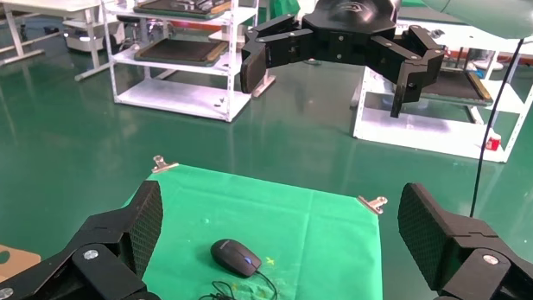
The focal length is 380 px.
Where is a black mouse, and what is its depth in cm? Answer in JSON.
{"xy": [235, 257], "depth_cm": 69.8}
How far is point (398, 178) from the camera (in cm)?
220.3
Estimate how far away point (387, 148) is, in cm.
249.4
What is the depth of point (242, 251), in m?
0.709
